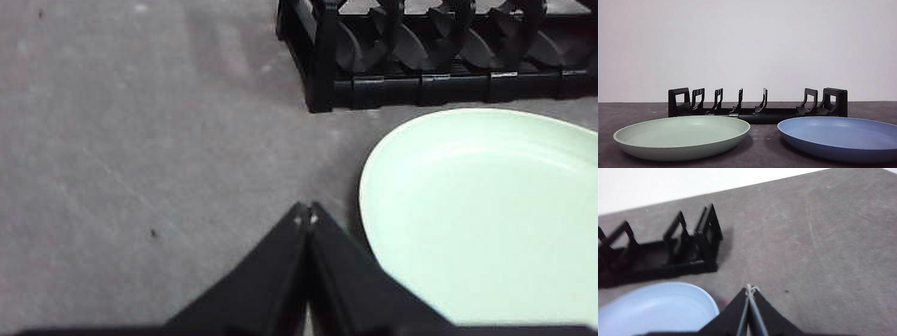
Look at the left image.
Q: What is the lateral distance, with direction, from the gripper tips to the green plate at pixel [515, 225] in inches? Answer in JSON. Positive means right.
A: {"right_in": 4.4}
Q: How far does the TCP still need to travel forward to reach the level of the green plate at pixel [515, 225] in inches? Answer in JSON.
A: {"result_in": 5.5}
